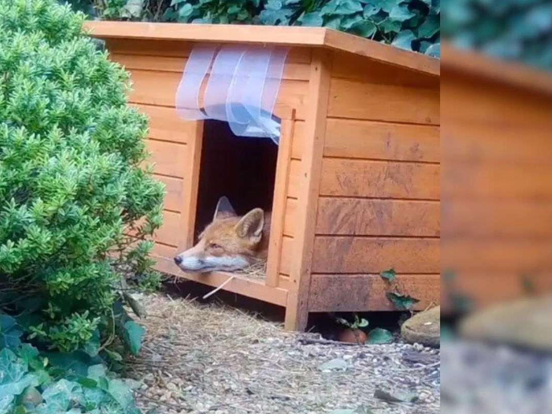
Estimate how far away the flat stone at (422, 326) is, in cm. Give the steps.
Endpoints: (435, 305), (435, 347)
Actual size ≈ 19.0 cm
Size in the image = 347 - 305 = 42 px
Focal length ≈ 830 px
Distance = focal length · actual size / size in the image = 830 · 19.0 / 42 = 375.5 cm
